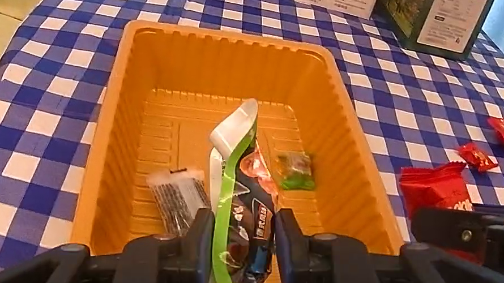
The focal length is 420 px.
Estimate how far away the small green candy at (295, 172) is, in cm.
38.7
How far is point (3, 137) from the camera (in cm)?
33.8
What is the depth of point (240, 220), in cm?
14.9
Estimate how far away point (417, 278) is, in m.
0.080
